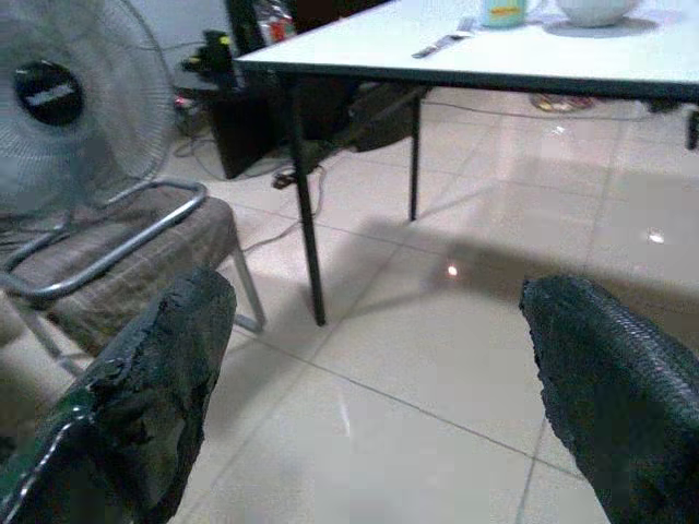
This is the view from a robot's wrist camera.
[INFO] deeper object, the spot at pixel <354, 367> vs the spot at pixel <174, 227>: The spot at pixel <354, 367>.
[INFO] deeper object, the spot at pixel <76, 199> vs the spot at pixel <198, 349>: The spot at pixel <76, 199>.
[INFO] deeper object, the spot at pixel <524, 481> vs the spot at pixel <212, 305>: The spot at pixel <524, 481>.
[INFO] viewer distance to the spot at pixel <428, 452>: 87.4 cm.
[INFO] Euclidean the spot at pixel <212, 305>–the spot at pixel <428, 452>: 89.3 cm.
